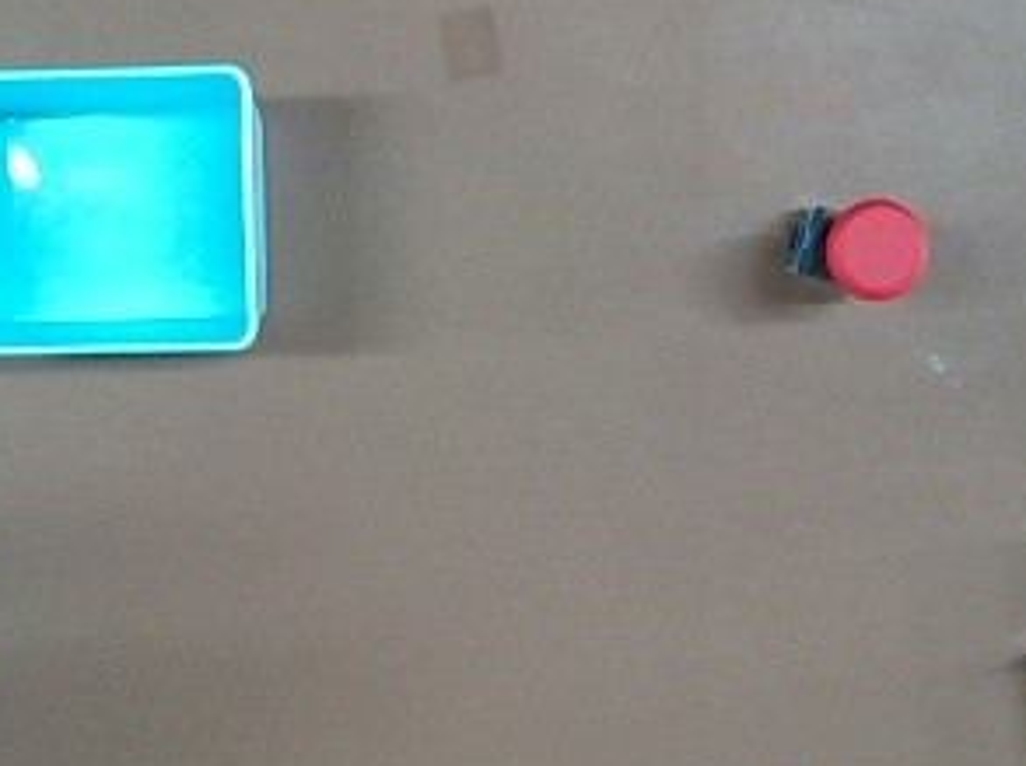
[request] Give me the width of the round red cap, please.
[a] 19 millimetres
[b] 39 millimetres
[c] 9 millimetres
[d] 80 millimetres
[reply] b
